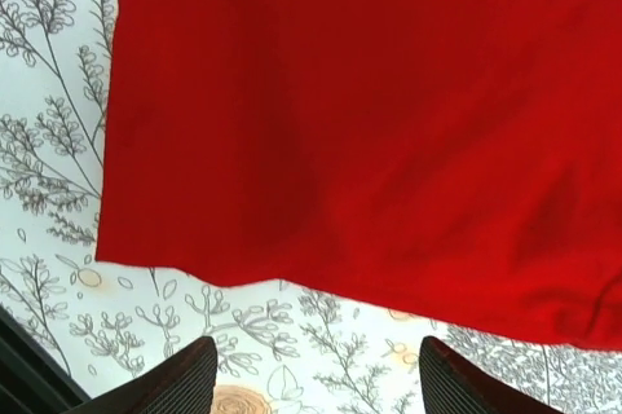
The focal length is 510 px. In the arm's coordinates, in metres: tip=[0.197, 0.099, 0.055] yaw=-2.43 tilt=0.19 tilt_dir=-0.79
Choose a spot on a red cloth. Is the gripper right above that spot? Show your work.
Red cloth: pixel (492, 149)
Going straight down, the gripper lands at: (319, 256)
Gap right in the picture ~ 0.054 m
Gap up in the picture ~ 0.042 m
Picture right, in the arm's axes = (cos(yaw), sin(yaw)) = (cos(-2.43), sin(-2.43)) = (-0.757, -0.653)
Picture up, in the arm's axes = (-sin(yaw), cos(yaw)) = (0.653, -0.757)
Move = gap right * picture right + gap up * picture up = 0.054 * (-0.757, -0.653) + 0.042 * (0.653, -0.757) = (-0.013, -0.067) m
New position = tip + move = (0.197, 0.099) + (-0.013, -0.067) = (0.184, 0.032) m
Distance to move = sqrt((-0.013)**2 + (-0.067)**2) = 0.068 m
Lined up (within 0.02 m)? 0.068 >= 0.02, so no
